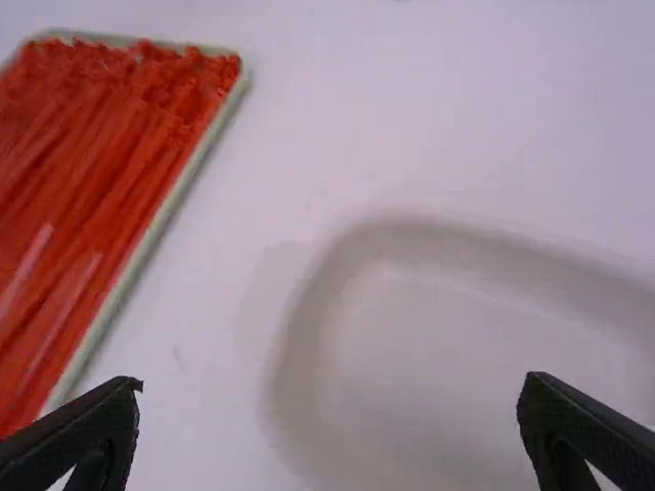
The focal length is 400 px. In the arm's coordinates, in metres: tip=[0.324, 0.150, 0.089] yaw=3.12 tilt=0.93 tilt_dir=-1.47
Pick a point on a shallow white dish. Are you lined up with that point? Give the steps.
Shallow white dish: pixel (422, 319)
Spot straight below the gripper: (373, 426)
Offset right in the image ≈ 0.030 m
Offset up in the image ≈ 0.054 m
Image right, in the arm's axes = (cos(yaw), sin(yaw)) = (cos(3.12), sin(3.12)) = (-1.000, 0.022)
Image up, in the arm's axes = (-sin(yaw), cos(yaw)) = (-0.022, -1.000)
Move = offset right × image right + offset up × image up = 0.030 × (-1.000, 0.022) + 0.054 × (-0.022, -1.000) = (-0.031, -0.053) m
New position = tip + move = (0.324, 0.150) + (-0.031, -0.053) = (0.293, 0.097) m
Distance to move = √((-0.031)² + (-0.053)²) = 0.061 m
Lined up (within 0.02 m)? 0.061 ≥ 0.02, so no
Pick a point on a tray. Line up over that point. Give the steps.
Tray: pixel (119, 294)
Spot straight below the gripper: (373, 426)
Offset right in the image ≈ -0.161 m
Offset up in the image ≈ 0.081 m
Image right, in the arm's axes = (cos(yaw), sin(yaw)) = (cos(3.12), sin(3.12)) = (-1.000, 0.022)
Image up, in the arm's axes = (-sin(yaw), cos(yaw)) = (-0.022, -1.000)
Move = offset right × image right + offset up × image up = -0.161 × (-1.000, 0.022) + 0.081 × (-0.022, -1.000) = (0.159, -0.085) m
New position = tip + move = (0.324, 0.150) + (0.159, -0.085) = (0.483, 0.065) m
Distance to move = √(0.159² + (-0.085)²) = 0.180 m
Lined up before moving (within 0.02 m)? 0.180 ≥ 0.02, so no
